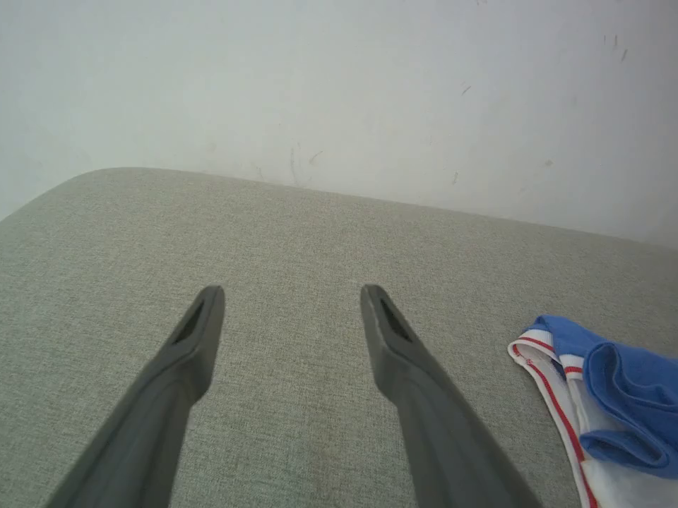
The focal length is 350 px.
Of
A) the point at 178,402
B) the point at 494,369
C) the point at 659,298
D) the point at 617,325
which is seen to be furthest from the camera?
the point at 659,298

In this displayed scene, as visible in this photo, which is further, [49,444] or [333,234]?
[333,234]

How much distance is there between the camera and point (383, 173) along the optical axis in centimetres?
58.5

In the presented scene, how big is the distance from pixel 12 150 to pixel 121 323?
68.9 cm

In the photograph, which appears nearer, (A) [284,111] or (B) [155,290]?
(B) [155,290]

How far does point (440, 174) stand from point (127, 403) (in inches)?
22.66

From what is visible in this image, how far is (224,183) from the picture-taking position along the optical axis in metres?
0.455

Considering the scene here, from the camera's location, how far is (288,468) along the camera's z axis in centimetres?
18.2

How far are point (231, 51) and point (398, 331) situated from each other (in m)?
0.537

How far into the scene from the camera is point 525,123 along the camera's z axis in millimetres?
517

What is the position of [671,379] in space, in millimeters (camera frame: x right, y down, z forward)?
(199, 75, 220)

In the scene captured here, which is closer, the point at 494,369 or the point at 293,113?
the point at 494,369

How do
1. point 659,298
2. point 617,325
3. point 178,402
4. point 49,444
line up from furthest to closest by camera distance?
point 659,298
point 617,325
point 49,444
point 178,402

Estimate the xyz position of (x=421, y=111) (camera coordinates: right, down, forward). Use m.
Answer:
(0.119, -0.210, 0.518)

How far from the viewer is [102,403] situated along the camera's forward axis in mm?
191

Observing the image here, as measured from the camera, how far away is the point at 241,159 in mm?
593

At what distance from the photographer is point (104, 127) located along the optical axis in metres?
0.576

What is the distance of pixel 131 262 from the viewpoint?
0.287 metres

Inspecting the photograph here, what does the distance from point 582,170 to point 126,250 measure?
62.9 cm

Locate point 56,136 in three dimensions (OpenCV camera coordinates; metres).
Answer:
(-0.538, -0.224, 0.594)

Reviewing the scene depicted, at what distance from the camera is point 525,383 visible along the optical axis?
23.9 cm

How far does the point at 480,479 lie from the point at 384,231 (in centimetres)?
32.4

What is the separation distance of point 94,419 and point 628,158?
2.307 ft
